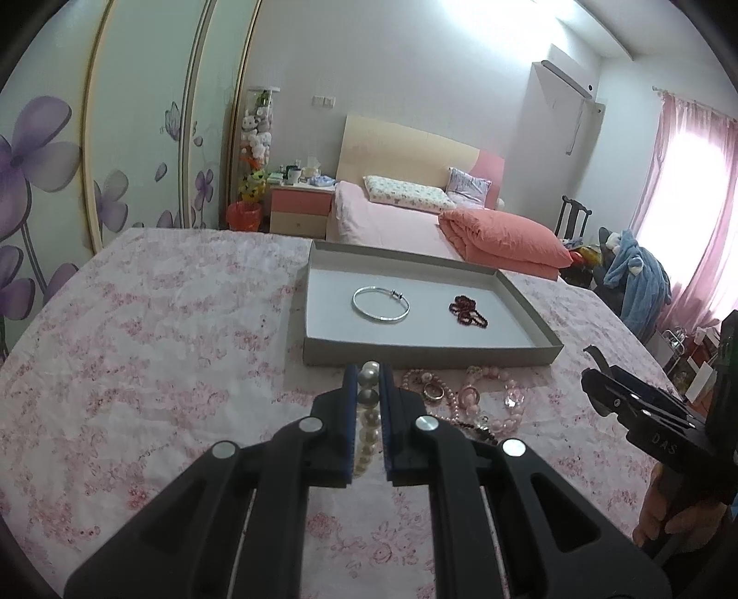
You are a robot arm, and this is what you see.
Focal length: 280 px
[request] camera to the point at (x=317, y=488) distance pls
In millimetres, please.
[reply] 163 millimetres
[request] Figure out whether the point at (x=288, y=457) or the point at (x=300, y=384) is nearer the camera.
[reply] The point at (x=288, y=457)
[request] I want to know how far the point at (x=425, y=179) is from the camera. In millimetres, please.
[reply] 2212 millimetres
